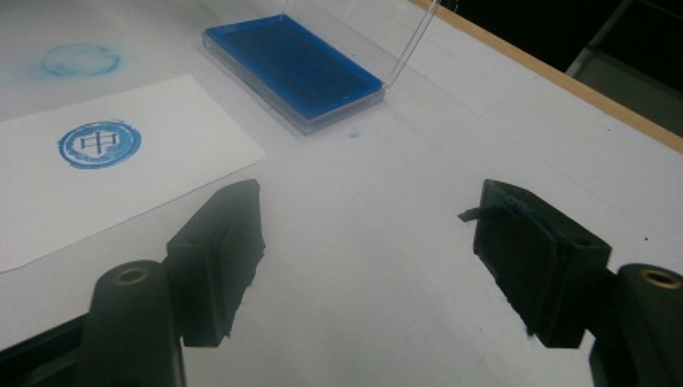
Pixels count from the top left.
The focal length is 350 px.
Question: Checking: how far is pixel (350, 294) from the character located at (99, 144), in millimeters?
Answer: The vector from pixel (350, 294) to the character located at (99, 144) has a length of 174 millimeters.

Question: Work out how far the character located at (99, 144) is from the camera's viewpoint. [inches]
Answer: Relative to the camera, the character located at (99, 144) sits at a depth of 8.3 inches.

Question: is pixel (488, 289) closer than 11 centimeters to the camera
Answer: Nope.

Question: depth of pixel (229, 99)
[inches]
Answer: From the lens, pixel (229, 99) is about 10.3 inches away.

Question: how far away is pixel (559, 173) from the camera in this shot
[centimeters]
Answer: The estimated depth of pixel (559, 173) from the camera is 28.2 centimeters.

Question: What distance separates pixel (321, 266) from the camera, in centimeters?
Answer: Seen from the camera, pixel (321, 266) lies at a depth of 18.6 centimeters.

